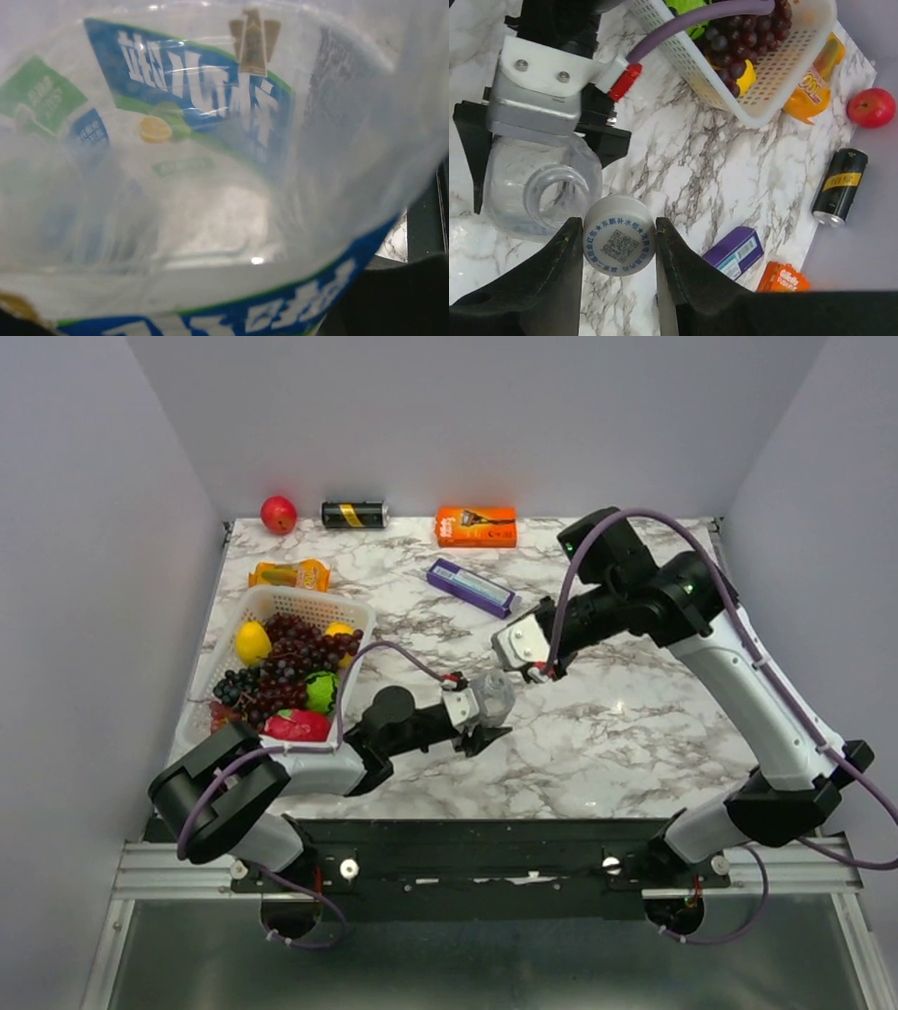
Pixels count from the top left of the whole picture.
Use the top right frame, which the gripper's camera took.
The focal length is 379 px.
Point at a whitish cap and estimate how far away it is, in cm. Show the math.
Pixel: (619, 242)
Edges: (619, 195), (619, 275)
Span in pixels = 275 - 195 = 80 px
Physical span ≈ 3.2 cm
Distance from the camera = focal length × physical span / span in pixels = 379 × 3.2 / 80 = 15.2 cm
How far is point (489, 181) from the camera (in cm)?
19.6
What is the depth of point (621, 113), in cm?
51.1
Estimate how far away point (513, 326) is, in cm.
5.6
